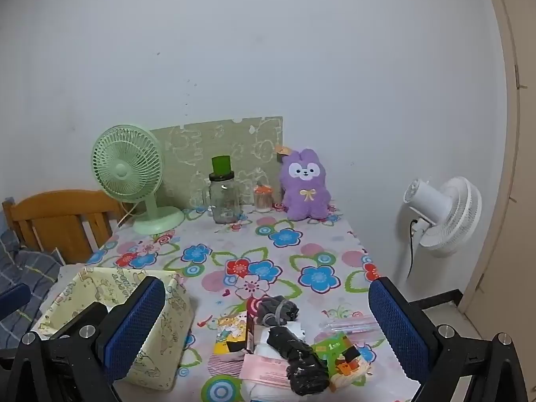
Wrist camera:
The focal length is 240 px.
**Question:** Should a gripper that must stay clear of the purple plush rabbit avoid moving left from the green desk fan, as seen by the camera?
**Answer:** no

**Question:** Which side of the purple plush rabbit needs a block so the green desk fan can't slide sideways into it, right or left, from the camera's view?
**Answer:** left

